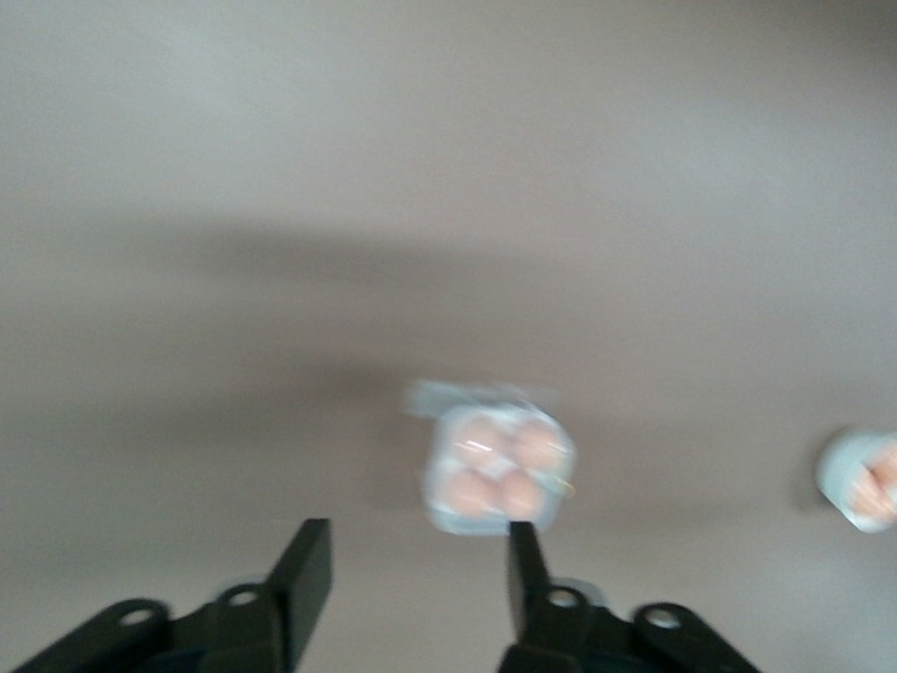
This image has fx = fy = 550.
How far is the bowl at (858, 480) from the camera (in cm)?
69.2
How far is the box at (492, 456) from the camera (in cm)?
50.1
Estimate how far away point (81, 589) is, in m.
0.409
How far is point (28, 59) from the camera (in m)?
0.299
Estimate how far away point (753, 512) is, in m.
0.653
